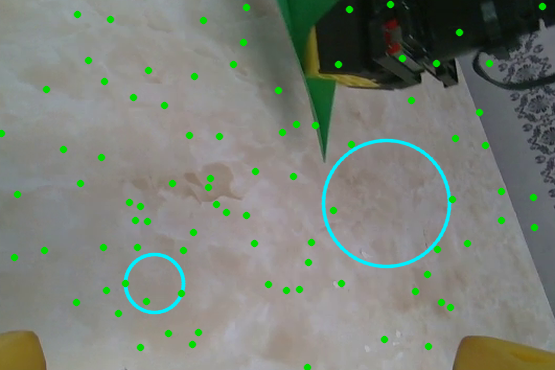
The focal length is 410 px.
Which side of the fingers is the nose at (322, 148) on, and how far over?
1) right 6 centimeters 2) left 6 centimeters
1) right 6 centimeters
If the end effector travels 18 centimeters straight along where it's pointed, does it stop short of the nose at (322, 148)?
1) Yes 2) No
1) Yes
